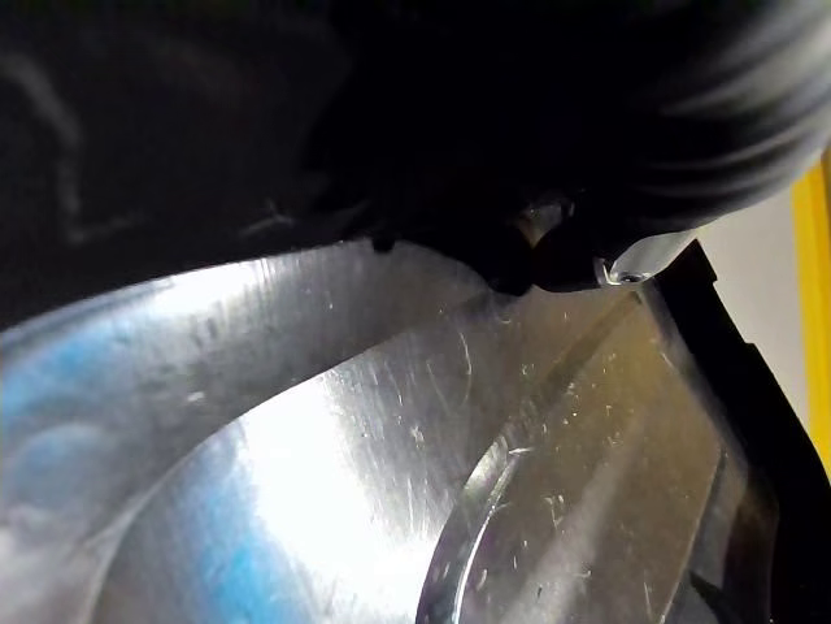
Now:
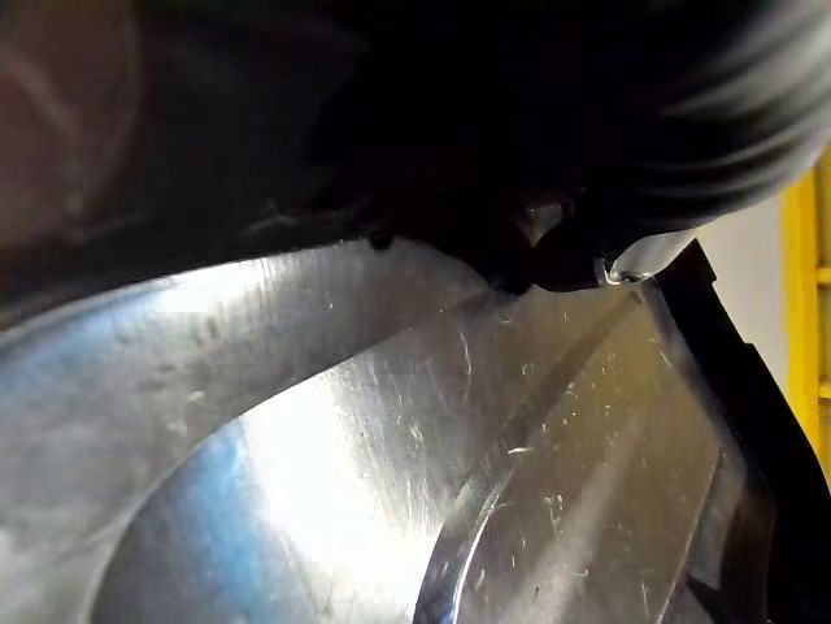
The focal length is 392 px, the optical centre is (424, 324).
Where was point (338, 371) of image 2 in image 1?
moved
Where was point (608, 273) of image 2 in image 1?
on the gripper
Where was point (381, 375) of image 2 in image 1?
moved
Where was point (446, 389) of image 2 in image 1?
moved
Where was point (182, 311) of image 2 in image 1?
moved
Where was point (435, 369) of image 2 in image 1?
moved
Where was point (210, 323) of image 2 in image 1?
moved
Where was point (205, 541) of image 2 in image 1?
moved
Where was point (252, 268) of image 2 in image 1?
moved
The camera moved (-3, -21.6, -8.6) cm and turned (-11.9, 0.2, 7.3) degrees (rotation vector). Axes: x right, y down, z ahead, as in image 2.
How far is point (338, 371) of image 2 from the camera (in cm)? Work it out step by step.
Match in image 1: it moved, so can't triangulate
Depth ≈ 7.1 cm
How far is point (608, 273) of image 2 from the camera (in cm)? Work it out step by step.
Match in image 1: it moves with the camera, so can't triangulate
Depth ≈ 7.9 cm
